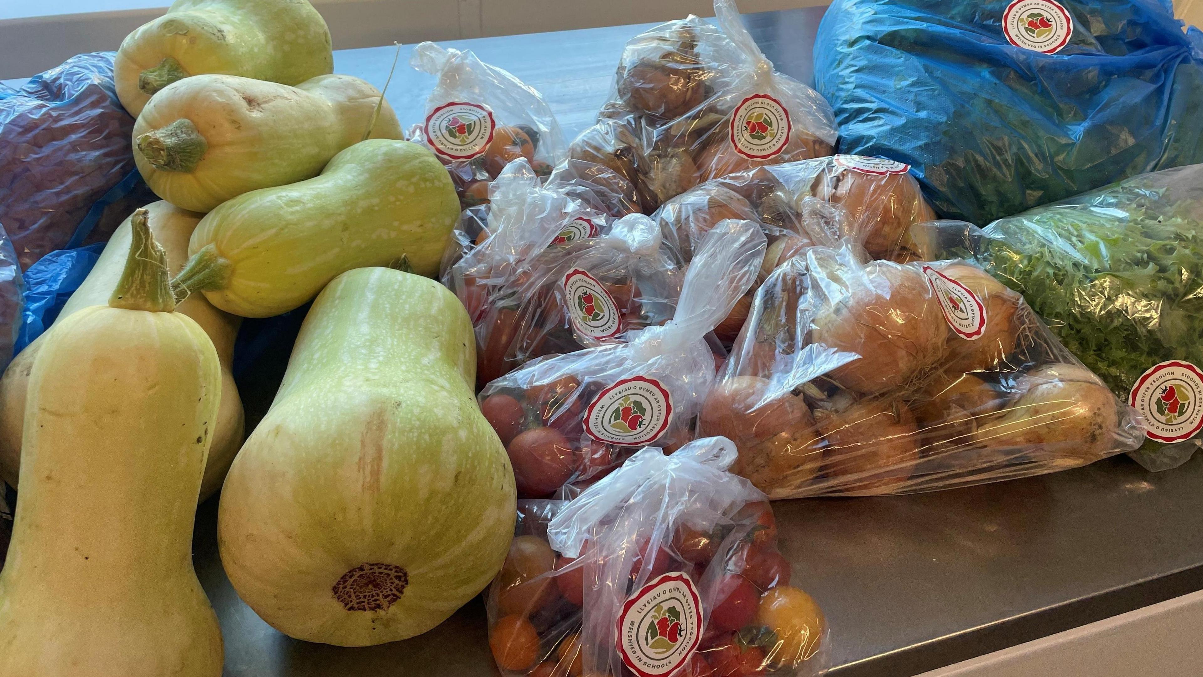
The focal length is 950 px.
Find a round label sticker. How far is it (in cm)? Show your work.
Position in the image: (629, 412)
Edge pixels: (585, 426), (671, 398)
Apparent size = √((671 - 585)² + (426 - 398)²) = 90 px
Physical size ≈ 4.6 cm
Distance = focal length × physical size / apparent size = 950 × 4.6 / 90 = 48.6 cm
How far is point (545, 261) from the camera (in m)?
0.547
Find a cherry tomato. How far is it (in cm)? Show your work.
Position in the image: (526, 576)
Edge pixels: (516, 613), (537, 536)
Apparent size = √((537 - 516)² + (613 - 536)²) = 80 px
Physical size ≈ 3.6 cm
Distance = focal length × physical size / apparent size = 950 × 3.6 / 80 = 42.8 cm
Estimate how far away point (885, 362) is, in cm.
47.7
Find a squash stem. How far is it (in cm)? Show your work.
Position in the image: (143, 272)
Edge pixels: (142, 210), (144, 310)
Apparent size = √((144 - 142)² + (310 - 210)²) = 100 px
Physical size ≈ 4.0 cm
Distance = focal length × physical size / apparent size = 950 × 4.0 / 100 = 38.0 cm
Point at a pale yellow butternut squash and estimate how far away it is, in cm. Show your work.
Position in the image: (369, 470)
Edge pixels: (333, 643), (409, 275)
Apparent size = √((409 - 333)² + (643 - 275)²) = 376 px
Physical size ≈ 15.9 cm
Distance = focal length × physical size / apparent size = 950 × 15.9 / 376 = 40.2 cm
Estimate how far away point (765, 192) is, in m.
0.612
